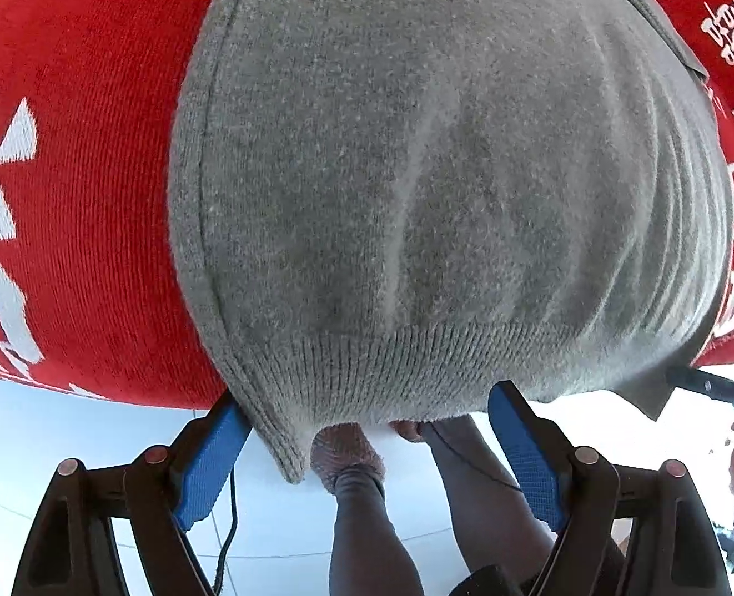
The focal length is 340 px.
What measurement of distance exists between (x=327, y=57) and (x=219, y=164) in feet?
0.127

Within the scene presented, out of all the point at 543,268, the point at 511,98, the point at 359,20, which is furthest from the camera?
the point at 543,268

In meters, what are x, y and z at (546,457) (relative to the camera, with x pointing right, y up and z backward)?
(0.044, -0.040, -0.070)

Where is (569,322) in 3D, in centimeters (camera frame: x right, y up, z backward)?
(8.8, -1.1, -13.0)

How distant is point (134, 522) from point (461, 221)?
4.57 inches

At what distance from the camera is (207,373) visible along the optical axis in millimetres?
115

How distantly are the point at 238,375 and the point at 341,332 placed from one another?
1.36 inches

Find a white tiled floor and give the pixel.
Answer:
(8, 440)

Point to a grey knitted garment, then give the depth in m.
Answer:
(425, 163), 0.092 m

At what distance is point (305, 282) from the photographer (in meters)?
0.095

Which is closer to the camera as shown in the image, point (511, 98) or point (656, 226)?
point (511, 98)

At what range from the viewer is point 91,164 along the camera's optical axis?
0.236ft

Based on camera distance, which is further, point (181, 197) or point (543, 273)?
point (543, 273)

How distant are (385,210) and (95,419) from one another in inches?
35.29

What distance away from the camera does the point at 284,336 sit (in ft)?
0.327

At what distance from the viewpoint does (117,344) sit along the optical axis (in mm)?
102

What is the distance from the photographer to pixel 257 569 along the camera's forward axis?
2.375 feet

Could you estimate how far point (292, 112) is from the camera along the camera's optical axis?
0.075m

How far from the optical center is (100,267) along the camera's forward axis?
86 millimetres
